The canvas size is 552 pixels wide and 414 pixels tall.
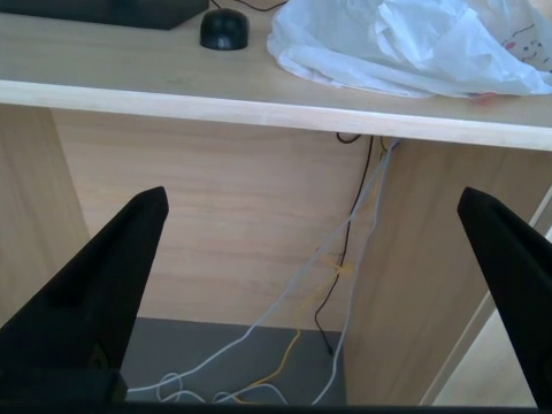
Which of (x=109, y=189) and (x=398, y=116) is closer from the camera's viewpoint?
(x=398, y=116)

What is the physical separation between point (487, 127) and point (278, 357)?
90.9 centimetres

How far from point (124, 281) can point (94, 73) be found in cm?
28.9

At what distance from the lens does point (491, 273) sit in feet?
0.354

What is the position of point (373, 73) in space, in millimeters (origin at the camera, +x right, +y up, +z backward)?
(78, 108, -302)

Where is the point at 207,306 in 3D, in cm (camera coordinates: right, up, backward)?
(-20.1, -29.1, -108.9)

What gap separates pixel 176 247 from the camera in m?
0.961

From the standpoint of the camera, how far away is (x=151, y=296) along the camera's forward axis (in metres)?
1.073

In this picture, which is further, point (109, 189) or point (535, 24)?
point (109, 189)

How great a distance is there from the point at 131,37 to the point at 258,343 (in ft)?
2.919

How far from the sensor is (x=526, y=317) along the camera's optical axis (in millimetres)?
91

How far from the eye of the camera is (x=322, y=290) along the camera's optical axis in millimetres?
1017

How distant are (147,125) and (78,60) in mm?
446

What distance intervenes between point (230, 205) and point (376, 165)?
0.341 metres

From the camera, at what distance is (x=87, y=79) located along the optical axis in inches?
12.42

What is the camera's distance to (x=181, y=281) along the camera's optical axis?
3.397 feet

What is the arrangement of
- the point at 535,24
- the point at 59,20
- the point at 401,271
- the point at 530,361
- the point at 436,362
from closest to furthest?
the point at 530,361 < the point at 535,24 < the point at 59,20 < the point at 436,362 < the point at 401,271

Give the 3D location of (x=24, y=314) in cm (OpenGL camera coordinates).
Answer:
(-5.1, -2.2, -7.6)

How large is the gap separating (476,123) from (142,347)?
1.037 metres

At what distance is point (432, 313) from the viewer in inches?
20.62

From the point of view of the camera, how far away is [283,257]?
0.957 m

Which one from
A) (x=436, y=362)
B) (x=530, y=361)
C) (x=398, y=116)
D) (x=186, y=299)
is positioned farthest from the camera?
(x=186, y=299)

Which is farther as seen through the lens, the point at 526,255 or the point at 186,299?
the point at 186,299
